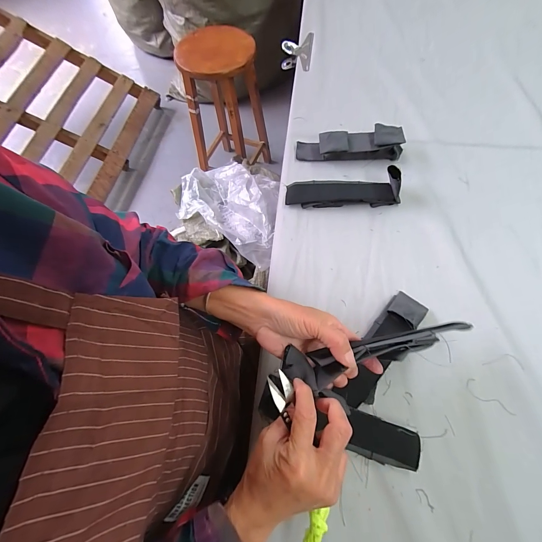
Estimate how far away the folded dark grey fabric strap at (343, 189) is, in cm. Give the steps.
Opposite edges: (285, 204), (401, 183)
Actual size ≈ 20.0 cm
Size in pixels = √((401 − 285)² + (204 − 183)²) = 118 px
Focal length ≈ 280 px
Depth = focal length × actual size / size in pixels = 280 × 20.0 / 118 = 47.5 cm
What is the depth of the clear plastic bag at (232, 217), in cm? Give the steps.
Opposite edges: (261, 168), (261, 270)
Actual size ≈ 32.8 cm
Size in pixels = 270 − 168 = 102 px
Depth = focal length × actual size / size in pixels = 280 × 32.8 / 102 = 90.0 cm
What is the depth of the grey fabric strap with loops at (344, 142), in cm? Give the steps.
Opposite edges: (296, 143), (405, 142)
Actual size ≈ 20.1 cm
Size in pixels = √((405 − 296)² + (143 − 142)²) = 109 px
Depth = focal length × actual size / size in pixels = 280 × 20.1 / 109 = 51.6 cm
